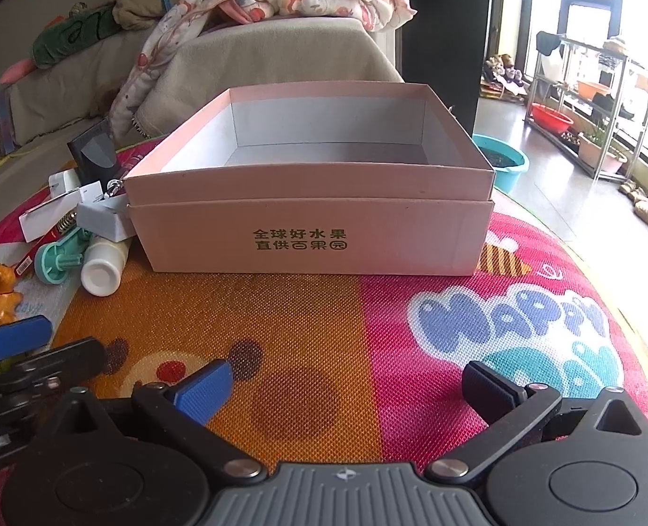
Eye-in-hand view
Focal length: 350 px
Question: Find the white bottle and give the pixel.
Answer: 103,263

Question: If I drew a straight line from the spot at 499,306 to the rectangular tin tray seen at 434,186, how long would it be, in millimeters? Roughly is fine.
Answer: Not in this picture.

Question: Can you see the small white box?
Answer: Yes.

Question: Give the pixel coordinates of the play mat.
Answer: 322,303

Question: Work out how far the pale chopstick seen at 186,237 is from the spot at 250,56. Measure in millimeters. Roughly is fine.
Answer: Pale chopstick not found.

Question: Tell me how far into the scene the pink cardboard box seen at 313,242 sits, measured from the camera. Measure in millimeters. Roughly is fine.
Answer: 191 millimetres.

